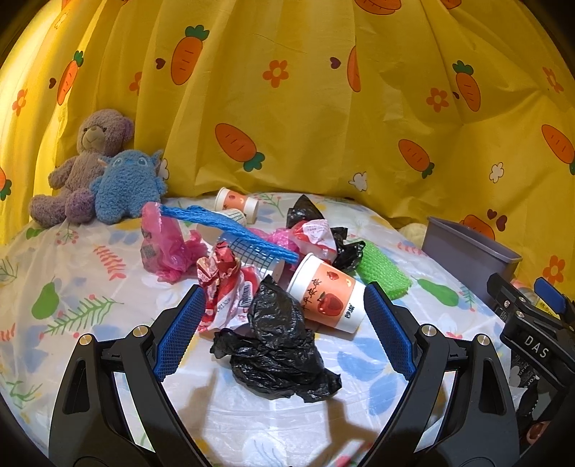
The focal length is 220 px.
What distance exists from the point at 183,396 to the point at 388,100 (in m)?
0.792

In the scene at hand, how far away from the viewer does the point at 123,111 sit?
1.478ft

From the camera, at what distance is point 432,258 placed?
0.390 meters

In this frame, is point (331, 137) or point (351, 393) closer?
point (351, 393)

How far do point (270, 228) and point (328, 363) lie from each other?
0.307 metres

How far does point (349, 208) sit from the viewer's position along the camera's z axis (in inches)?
21.87

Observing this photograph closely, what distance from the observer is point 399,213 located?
2.175 feet

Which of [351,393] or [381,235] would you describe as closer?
[351,393]

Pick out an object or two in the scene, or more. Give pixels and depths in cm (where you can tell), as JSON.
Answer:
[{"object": "crumpled black plastic bag", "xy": [280, 345], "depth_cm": 14.6}, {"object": "green foam net", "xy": [383, 273]}, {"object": "blue net", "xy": [229, 230]}, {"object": "yellow carrot-print curtain", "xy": [306, 107], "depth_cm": 47.9}, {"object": "apple-print paper cup", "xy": [329, 298], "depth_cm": 20.0}, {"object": "pink bag", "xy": [161, 244], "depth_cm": 23.7}]

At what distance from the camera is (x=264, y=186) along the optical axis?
61.2cm

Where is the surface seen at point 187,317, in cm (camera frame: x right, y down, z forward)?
(-4.5, 4.1, 8.8)

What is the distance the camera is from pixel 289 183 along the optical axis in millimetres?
599

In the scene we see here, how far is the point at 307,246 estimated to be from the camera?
0.266 m

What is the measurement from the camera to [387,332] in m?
0.080

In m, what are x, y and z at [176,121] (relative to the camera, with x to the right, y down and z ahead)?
(-0.253, -0.251, 0.424)

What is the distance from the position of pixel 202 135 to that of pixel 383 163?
52.1 centimetres

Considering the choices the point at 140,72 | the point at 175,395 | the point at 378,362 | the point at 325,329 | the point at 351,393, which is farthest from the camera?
the point at 140,72

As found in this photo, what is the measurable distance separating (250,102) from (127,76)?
1.334 ft
